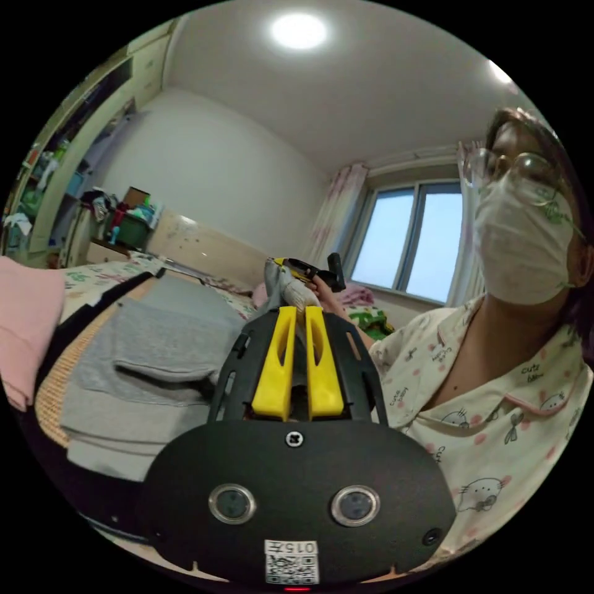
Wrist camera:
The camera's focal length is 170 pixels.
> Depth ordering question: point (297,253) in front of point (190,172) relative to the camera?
No.
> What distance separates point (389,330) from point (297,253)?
Roughly 2.13 metres.
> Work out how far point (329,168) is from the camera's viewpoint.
Maybe 2.74 metres.
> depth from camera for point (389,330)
Its depth is about 1.47 metres.
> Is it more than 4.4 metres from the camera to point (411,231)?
No.
